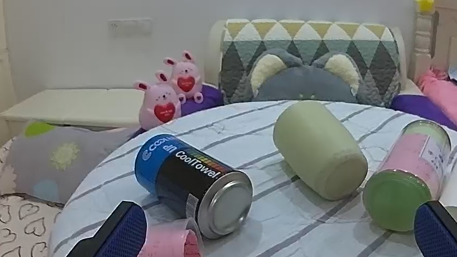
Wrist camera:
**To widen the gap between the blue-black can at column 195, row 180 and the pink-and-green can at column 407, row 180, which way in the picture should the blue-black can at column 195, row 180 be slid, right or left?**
Left.

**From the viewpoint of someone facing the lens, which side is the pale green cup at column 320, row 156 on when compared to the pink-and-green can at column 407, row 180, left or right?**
Right.

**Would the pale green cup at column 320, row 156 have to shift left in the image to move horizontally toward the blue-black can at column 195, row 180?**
Yes.

